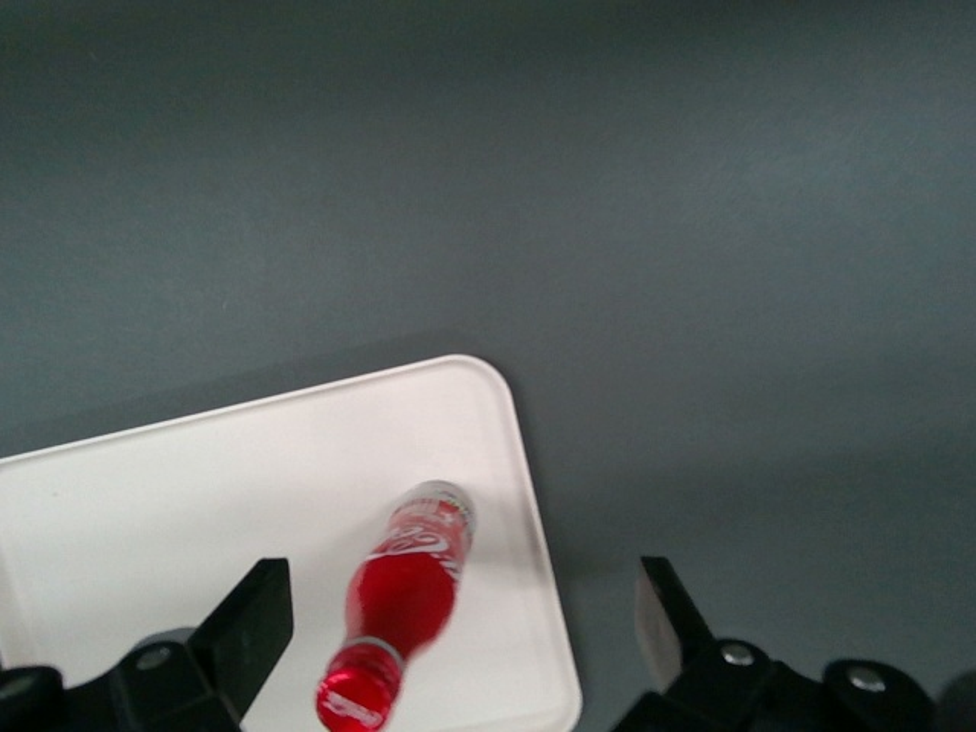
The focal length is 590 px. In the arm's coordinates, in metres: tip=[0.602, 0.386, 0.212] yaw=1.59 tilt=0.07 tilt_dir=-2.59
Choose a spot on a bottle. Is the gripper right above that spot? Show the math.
Bottle: at (398, 587)
Where the gripper would land: (493, 426)
Offset right in the image ≈ -0.033 m
Offset up in the image ≈ -0.039 m
Image right, in the arm's axes = (cos(yaw), sin(yaw)) = (cos(1.59), sin(1.59)) = (-0.019, 1.000)
Image up, in the arm's axes = (-sin(yaw), cos(yaw)) = (-1.000, -0.019)
Move = offset right · image right + offset up · image up = -0.033 · (-0.019, 1.000) + (-0.039) · (-1.000, -0.019) = (0.040, -0.032) m
Goal = tip + move = (0.602, 0.386) + (0.040, -0.032) = (0.642, 0.354) m
Length of the move = √(0.040² + (-0.032)²) = 0.051 m
Lined up (within 0.02 m)? 0.051 ≥ 0.02, so no
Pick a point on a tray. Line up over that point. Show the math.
Tray: at (183, 504)
Where the gripper would land: (493, 426)
Offset right in the image ≈ -0.206 m
Offset up in the image ≈ -0.049 m
Image right, in the arm's axes = (cos(yaw), sin(yaw)) = (cos(1.59), sin(1.59)) = (-0.019, 1.000)
Image up, in the arm's axes = (-sin(yaw), cos(yaw)) = (-1.000, -0.019)
Move = offset right · image right + offset up · image up = -0.206 · (-0.019, 1.000) + (-0.049) · (-1.000, -0.019) = (0.053, -0.205) m
Goal = tip + move = (0.602, 0.386) + (0.053, -0.205) = (0.655, 0.181) m
Length of the move = √(0.053² + (-0.205)²) = 0.212 m
Lined up before the move (within 0.02 m)? 0.212 ≥ 0.02, so no
